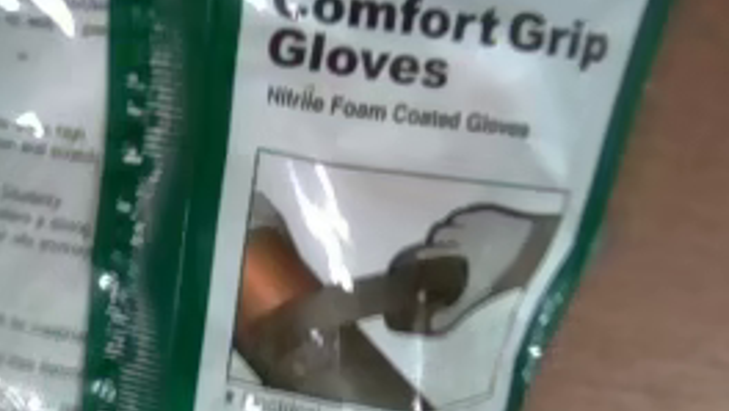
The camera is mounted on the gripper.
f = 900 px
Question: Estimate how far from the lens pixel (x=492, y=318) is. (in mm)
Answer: Approx. 158 mm

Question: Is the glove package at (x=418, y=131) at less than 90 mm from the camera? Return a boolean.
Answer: False

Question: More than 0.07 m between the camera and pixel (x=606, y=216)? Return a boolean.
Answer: True

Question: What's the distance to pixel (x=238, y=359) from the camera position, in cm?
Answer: Approx. 15.5 cm

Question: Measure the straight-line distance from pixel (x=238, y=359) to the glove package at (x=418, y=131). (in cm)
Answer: Approx. 5.0 cm

